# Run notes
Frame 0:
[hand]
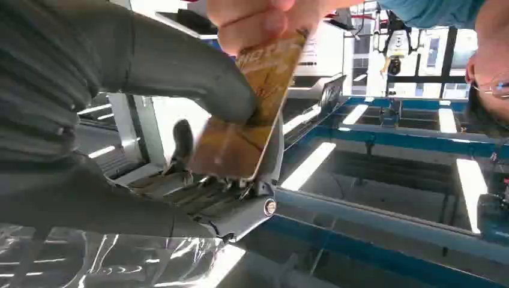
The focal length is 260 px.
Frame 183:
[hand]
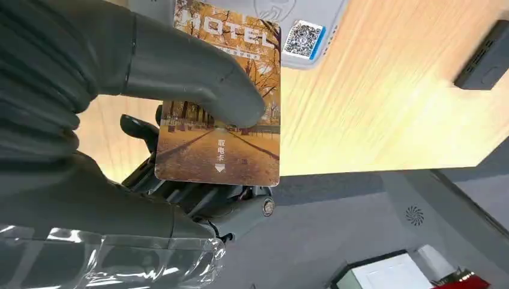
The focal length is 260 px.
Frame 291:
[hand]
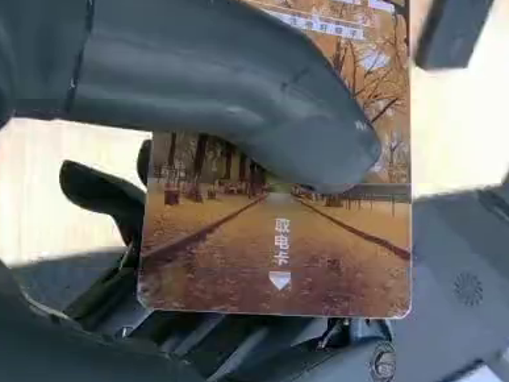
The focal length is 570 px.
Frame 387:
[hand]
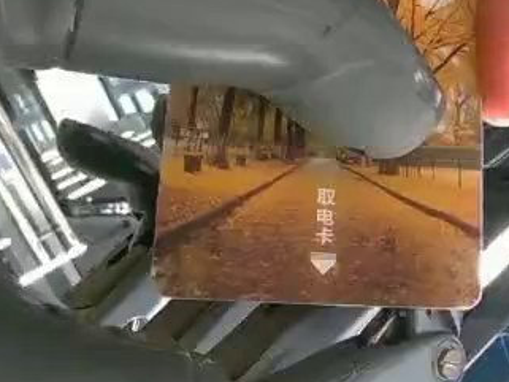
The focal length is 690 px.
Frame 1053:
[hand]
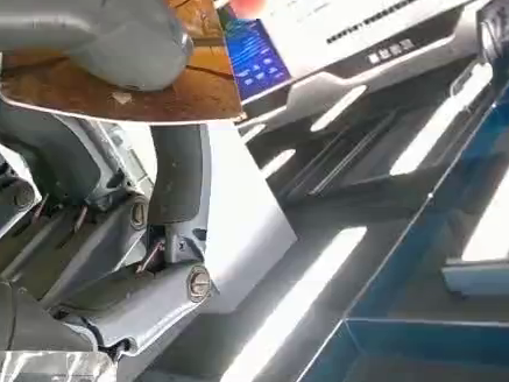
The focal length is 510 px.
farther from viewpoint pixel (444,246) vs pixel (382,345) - pixel (444,246)
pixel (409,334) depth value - 2.29 metres
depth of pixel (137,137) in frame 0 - 3.51 metres
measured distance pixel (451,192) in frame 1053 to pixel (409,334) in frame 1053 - 1.13 metres
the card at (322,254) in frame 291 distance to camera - 0.11 metres
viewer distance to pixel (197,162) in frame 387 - 0.11 metres
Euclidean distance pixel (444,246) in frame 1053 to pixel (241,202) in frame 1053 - 1.40 metres
